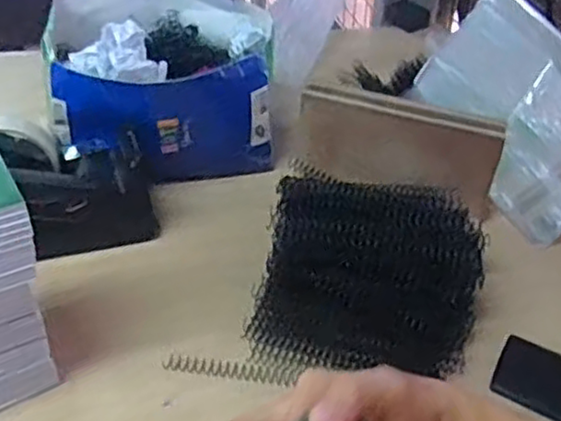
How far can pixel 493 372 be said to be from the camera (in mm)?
559

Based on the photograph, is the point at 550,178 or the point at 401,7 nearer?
the point at 550,178

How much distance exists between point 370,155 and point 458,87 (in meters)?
0.195

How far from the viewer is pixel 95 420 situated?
507mm

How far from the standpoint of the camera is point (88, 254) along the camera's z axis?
62.9 centimetres

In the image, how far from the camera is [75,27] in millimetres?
766

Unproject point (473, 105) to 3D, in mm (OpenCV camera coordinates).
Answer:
(225, -122, 785)

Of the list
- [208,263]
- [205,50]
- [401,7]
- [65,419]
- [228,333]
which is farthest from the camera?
[401,7]

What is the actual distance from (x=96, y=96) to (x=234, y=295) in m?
0.219

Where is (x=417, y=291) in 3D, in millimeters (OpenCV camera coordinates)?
(111, 65, 553)

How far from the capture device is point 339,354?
562 mm

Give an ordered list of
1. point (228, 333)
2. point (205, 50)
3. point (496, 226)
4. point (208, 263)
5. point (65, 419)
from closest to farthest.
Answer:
1. point (65, 419)
2. point (228, 333)
3. point (208, 263)
4. point (496, 226)
5. point (205, 50)

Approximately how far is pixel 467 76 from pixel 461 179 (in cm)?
18.4

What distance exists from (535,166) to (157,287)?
0.407 m

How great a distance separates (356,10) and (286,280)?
938mm

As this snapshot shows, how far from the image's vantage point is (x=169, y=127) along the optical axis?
66.6 centimetres

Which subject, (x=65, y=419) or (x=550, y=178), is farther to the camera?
(x=550, y=178)

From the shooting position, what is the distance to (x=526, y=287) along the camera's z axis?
64.3 cm

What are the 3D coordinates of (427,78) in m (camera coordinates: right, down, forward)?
(0.180, -0.161, 0.828)

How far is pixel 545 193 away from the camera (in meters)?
0.702

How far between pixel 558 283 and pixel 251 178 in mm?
319

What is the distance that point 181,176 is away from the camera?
70.7cm

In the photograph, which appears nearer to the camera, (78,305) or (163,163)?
(78,305)
